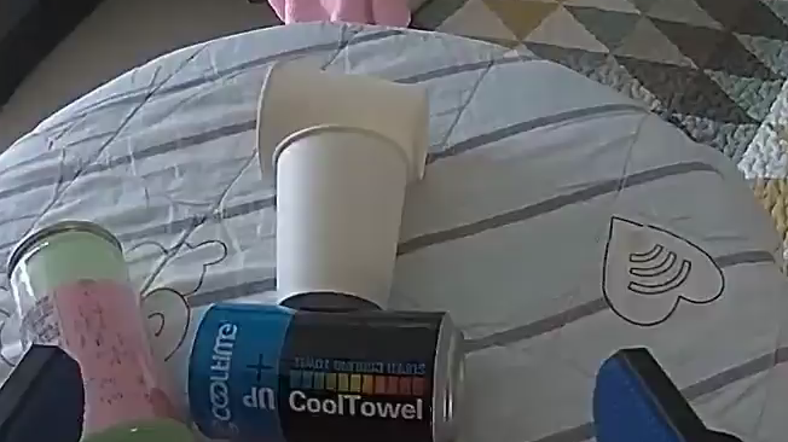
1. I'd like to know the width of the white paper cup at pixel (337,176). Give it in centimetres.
6.0cm
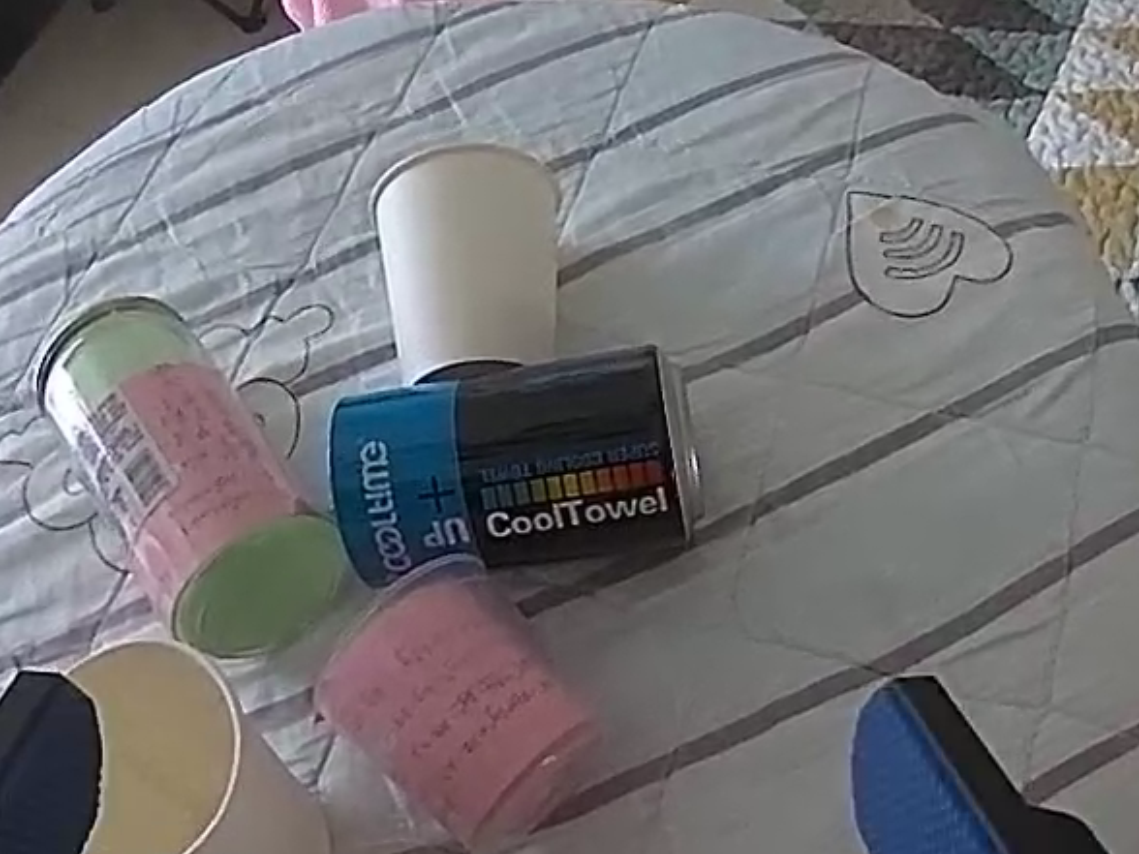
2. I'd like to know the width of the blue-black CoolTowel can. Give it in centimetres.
6.0cm
